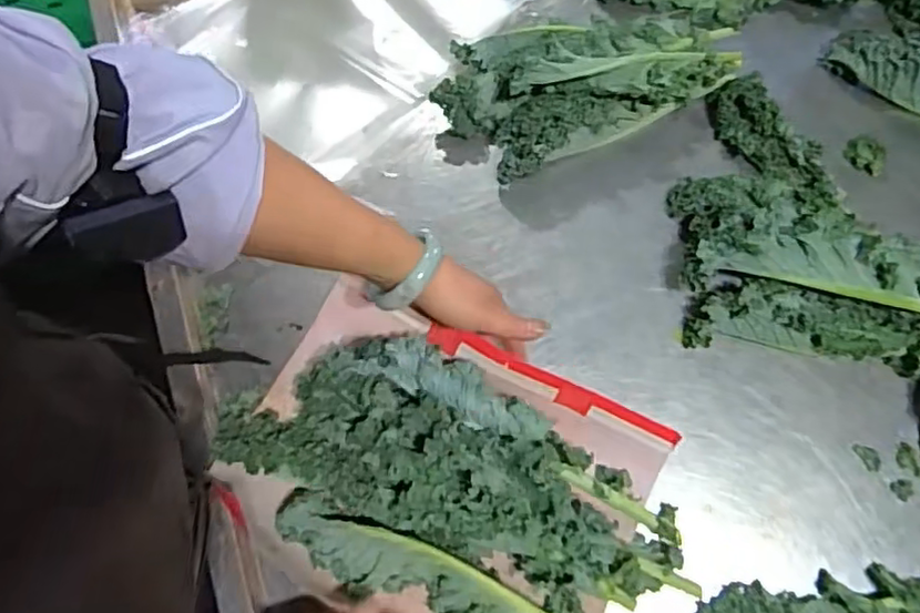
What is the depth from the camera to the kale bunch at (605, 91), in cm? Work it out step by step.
Edge pixels: (459, 137), (723, 32)
Actual size across the line of sight ≈ 29.9 cm
Apparent size = √((723 − 459)² + (137 − 32)²) = 284 px
Focal length ≈ 680 px
Distance from the camera = focal length × actual size ÷ apparent size = 680 × 29.9 ÷ 284 = 71.6 cm
